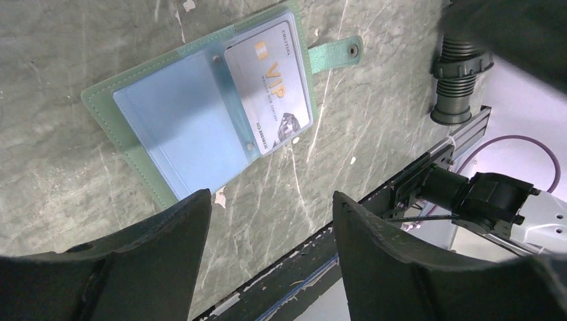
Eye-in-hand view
In this shot, the vertical image direction of the wallet with respect to the silver card lettered VIP is down.
On the horizontal axis of the image, the silver card lettered VIP is positioned relative to the gripper on the left.
Compared with the wallet, the jaws are further to the right in the image.
